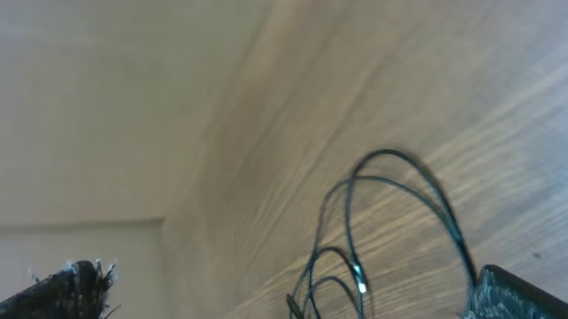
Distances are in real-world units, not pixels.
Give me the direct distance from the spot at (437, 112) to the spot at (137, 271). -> Approximately 1066mm.
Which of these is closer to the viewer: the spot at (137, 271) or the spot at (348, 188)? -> The spot at (348, 188), I think.
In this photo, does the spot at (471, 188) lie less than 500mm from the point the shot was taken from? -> Yes.
